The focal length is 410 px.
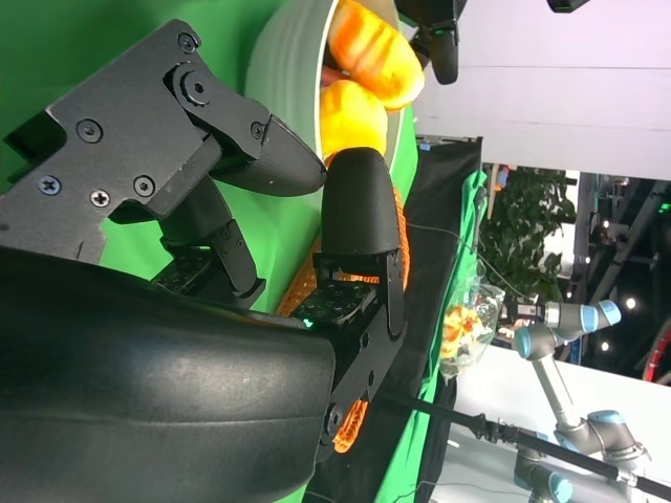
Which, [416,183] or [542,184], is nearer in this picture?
[416,183]

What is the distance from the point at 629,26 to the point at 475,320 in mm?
1850

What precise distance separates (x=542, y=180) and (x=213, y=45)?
483.0cm

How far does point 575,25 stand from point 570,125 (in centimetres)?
67.3

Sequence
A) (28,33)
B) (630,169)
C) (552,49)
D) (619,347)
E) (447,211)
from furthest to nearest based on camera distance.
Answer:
(619,347) → (630,169) → (552,49) → (447,211) → (28,33)

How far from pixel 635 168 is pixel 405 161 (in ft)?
8.455

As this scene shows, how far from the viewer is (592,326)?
45.68 inches

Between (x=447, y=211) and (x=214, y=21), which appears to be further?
(x=447, y=211)

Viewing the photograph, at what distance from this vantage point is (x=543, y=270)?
443.8 centimetres

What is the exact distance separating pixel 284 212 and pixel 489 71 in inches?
96.17

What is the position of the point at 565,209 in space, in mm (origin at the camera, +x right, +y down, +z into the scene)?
(2473, -455, 4438)

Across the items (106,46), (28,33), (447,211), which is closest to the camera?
(28,33)

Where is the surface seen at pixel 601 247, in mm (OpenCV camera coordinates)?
(3382, -36, 5230)

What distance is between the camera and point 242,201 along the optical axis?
0.367m

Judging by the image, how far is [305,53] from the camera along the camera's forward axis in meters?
0.263

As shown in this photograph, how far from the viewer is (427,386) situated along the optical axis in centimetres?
97.5

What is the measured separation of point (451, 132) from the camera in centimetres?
297.6

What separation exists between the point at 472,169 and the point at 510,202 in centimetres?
363.6

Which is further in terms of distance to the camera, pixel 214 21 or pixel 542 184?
pixel 542 184

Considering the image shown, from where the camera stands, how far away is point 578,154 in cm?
270.9

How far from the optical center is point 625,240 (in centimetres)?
512.6

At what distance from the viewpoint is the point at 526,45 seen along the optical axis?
2202mm

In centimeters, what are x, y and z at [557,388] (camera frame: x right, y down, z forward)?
(82.1, 52.0, 152.7)
